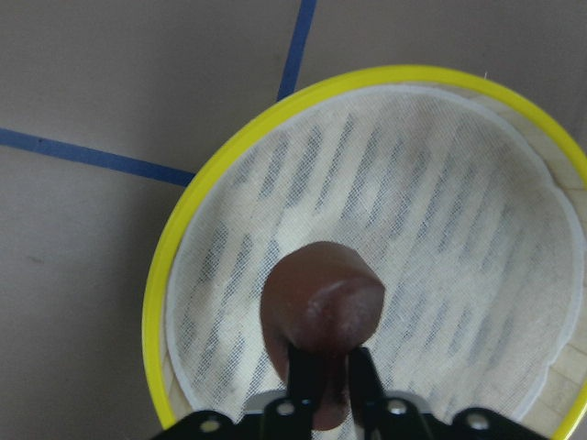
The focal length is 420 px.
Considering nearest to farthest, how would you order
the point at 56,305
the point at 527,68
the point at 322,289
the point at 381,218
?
the point at 322,289 < the point at 381,218 < the point at 56,305 < the point at 527,68

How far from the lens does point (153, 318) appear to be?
0.17 m

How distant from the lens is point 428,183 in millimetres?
215

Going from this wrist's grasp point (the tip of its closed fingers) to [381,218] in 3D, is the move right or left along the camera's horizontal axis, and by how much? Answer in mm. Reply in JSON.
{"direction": "right", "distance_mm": 31}

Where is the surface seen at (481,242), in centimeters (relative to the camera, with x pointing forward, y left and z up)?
(22.6, -9.8, -1.2)

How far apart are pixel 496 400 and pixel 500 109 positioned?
0.16 meters

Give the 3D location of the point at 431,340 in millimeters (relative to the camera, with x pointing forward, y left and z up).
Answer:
(229, -72, -66)

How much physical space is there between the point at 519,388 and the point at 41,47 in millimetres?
342

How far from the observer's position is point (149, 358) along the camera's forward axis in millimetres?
174

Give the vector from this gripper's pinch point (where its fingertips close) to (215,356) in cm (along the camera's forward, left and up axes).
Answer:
(4.4, 5.1, -0.8)

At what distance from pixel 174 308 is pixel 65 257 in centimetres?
13.2

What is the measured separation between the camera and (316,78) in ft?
0.93

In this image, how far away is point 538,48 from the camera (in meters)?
0.31

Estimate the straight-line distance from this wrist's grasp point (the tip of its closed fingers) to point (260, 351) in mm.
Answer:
64

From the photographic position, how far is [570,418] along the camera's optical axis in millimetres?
220

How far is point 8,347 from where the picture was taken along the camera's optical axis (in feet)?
0.91

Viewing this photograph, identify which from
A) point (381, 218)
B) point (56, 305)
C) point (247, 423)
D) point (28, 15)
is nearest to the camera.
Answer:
point (247, 423)

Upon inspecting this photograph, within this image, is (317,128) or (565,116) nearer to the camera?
(317,128)

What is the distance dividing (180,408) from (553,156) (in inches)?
8.06

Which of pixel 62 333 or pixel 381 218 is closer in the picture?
pixel 381 218

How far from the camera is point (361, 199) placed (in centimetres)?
21.2

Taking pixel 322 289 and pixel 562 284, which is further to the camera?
pixel 562 284

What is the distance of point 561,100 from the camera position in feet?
1.04

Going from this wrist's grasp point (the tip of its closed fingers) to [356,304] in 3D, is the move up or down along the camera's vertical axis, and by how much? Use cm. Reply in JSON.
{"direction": "up", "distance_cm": 3.0}

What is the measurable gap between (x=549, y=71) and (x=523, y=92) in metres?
0.03

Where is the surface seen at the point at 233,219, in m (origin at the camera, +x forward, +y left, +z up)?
(0.195, 0.029, 0.000)

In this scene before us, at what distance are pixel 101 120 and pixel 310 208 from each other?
15.4cm
